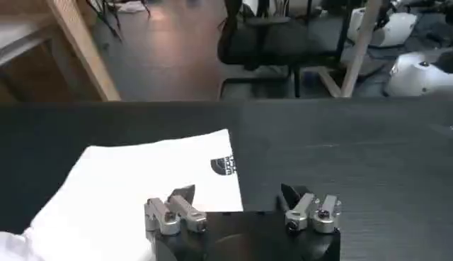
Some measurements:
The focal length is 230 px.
1. In the real world, how wide is the small dark logo at x=221, y=165?
A. 0.025 meters
B. 0.115 meters
C. 0.069 meters
D. 0.041 meters
A. 0.025 meters
2. How far back from the lens is the small dark logo at x=221, y=165?
A. 2.035 meters
B. 0.517 meters
C. 1.025 meters
D. 0.260 meters
D. 0.260 meters
